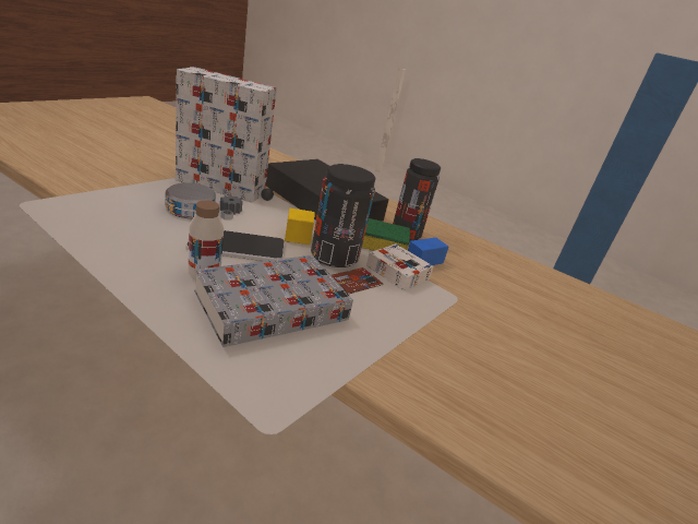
Input: What's the camera depth reading for the bottle at (205, 237)?
a) 63 cm b) 119 cm
Output: a
Input: Tell me whether the jar at (343, 215) is closer to the camera than the book at (269, 298).
a) No b) Yes
Output: a
Input: How far from the camera would you say pixel (151, 261) is?
a) 33 cm b) 139 cm c) 16 cm d) 67 cm
Output: d
Input: Is pixel (211, 123) in front of the box at (399, 266), as seen from the camera?
a) No b) Yes
Output: a
Input: camera to pixel (204, 204) distance pls
a) 22 cm b) 105 cm c) 37 cm d) 63 cm
Output: d
